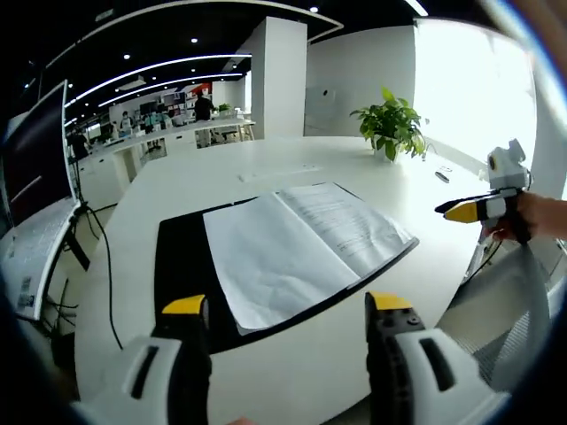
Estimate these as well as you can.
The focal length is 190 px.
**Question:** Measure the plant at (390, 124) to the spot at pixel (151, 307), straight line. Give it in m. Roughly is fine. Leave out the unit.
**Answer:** 1.01

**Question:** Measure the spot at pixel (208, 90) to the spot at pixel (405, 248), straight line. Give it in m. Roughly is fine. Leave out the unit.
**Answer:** 7.13

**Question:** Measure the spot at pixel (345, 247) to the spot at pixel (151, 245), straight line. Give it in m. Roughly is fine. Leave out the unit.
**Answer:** 0.37

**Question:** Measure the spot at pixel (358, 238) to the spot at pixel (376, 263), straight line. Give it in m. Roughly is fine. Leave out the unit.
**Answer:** 0.06

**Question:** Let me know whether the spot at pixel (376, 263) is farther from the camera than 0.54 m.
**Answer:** No.

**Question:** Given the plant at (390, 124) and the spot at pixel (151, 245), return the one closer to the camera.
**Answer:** spot at pixel (151, 245)

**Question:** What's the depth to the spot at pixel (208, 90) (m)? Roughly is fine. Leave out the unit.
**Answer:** 5.14

